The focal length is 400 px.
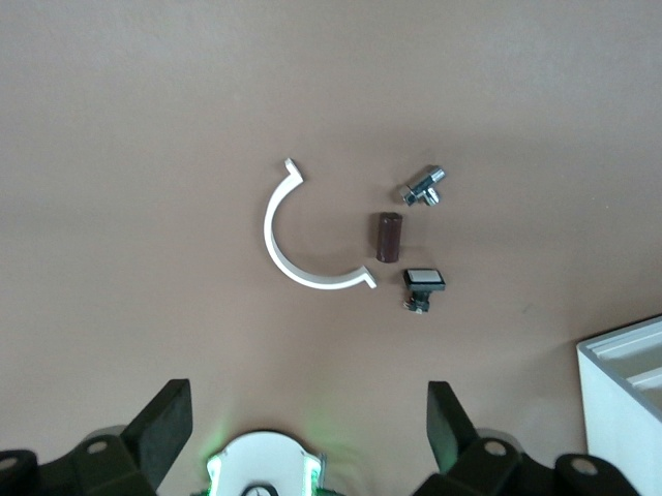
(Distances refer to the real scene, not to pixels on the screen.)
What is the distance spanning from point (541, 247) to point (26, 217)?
2.213 feet

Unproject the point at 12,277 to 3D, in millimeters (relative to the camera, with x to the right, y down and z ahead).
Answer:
(-420, 33, 520)

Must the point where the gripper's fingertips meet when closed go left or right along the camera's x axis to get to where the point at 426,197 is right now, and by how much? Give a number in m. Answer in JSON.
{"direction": "right", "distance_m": 0.126}

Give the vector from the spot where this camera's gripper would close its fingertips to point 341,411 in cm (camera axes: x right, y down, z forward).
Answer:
(2.3, 19.8, 48.9)

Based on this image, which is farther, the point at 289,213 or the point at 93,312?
the point at 93,312

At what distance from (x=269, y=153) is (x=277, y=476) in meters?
0.482

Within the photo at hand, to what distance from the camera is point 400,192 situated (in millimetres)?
505

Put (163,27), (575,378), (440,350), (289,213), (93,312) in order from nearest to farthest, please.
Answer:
(163,27) → (289,213) → (93,312) → (440,350) → (575,378)

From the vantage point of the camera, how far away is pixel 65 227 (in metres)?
0.499

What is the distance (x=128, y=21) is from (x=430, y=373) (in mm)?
610

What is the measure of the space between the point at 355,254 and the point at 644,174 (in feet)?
1.308

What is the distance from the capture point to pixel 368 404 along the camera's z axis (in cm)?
65.1

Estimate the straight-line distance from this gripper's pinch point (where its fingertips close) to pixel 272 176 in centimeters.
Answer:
36.9

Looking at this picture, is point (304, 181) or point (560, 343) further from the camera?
point (560, 343)

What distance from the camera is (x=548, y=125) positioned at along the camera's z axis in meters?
0.491

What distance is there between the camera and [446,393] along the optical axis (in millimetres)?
140

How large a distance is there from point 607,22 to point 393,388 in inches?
21.93

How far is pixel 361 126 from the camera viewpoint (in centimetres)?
47.6

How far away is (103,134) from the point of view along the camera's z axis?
0.459 metres

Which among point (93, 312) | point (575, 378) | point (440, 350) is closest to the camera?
point (93, 312)

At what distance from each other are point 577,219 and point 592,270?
9.0 cm

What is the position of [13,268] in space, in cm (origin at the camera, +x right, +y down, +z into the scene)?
(-41.5, 2.0, 51.4)

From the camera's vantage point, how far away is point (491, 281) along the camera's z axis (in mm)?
575

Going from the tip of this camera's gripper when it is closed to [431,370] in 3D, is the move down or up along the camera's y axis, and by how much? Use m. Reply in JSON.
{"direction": "down", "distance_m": 0.124}

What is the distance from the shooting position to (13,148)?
1.500ft

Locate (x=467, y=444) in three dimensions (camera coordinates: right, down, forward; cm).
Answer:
(3.8, 5.5, 11.4)

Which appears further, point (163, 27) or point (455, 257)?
point (455, 257)
